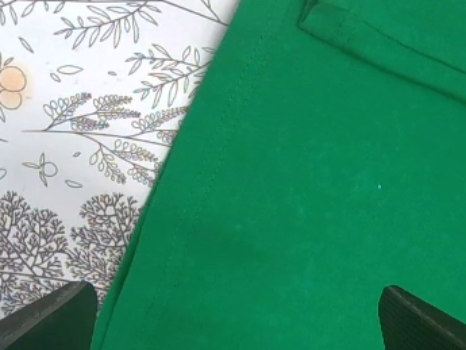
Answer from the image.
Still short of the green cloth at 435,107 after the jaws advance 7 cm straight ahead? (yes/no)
Yes.
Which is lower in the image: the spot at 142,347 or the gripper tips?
The spot at 142,347.
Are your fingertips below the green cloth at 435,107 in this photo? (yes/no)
Yes.
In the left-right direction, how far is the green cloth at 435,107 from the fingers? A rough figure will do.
Right by 0.09 m.
